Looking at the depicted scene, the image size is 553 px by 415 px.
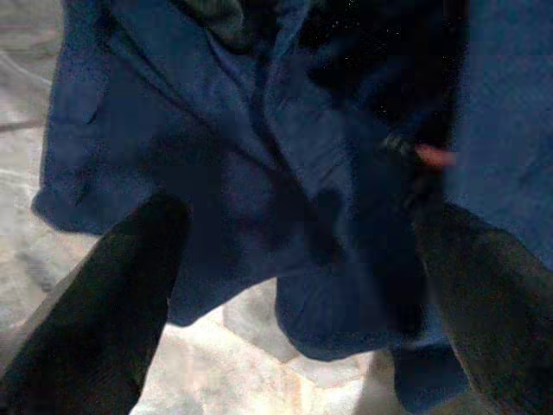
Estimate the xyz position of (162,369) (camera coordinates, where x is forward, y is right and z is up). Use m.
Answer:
(0.723, -0.233, -0.340)

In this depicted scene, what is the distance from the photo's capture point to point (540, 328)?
0.219 ft

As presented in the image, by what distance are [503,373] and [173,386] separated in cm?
77.9

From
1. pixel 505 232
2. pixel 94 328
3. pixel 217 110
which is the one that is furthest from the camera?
pixel 217 110

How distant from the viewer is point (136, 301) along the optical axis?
64 mm

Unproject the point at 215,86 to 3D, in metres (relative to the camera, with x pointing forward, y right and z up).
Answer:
(0.152, -0.026, 0.051)

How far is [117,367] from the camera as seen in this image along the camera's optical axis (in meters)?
0.059

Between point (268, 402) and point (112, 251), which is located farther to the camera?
point (268, 402)

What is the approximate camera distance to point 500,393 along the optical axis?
0.061 metres

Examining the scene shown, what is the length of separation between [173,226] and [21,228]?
85.8 centimetres

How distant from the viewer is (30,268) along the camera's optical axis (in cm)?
72.7

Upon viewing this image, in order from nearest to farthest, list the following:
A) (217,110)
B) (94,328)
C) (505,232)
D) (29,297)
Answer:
(94,328) < (505,232) < (217,110) < (29,297)

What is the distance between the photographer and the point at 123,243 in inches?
2.72

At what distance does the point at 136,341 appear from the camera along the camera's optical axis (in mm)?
64

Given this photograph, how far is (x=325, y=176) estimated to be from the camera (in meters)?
0.144

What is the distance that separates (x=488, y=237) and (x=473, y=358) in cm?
2.4

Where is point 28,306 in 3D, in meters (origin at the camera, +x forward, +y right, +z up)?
(0.690, -0.486, -0.201)

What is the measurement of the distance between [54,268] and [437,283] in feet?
2.766

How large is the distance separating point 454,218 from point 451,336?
0.028m

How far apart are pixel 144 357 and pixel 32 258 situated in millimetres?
833

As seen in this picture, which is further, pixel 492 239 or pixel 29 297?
pixel 29 297

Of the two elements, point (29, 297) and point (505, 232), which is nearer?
point (505, 232)

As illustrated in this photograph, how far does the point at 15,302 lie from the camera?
68.5cm
